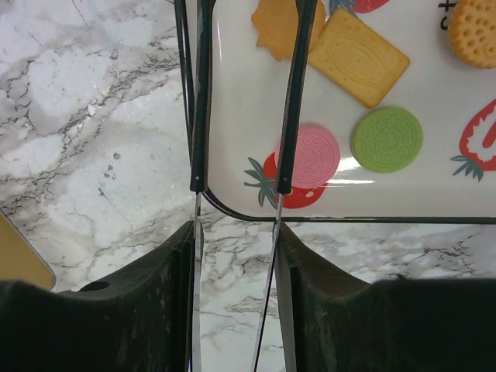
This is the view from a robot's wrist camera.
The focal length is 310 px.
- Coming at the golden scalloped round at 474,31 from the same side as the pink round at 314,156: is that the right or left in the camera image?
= left
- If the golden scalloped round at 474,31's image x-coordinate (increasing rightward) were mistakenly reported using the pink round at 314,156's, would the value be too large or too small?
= too small
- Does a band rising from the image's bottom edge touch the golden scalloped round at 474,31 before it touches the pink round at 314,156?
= no
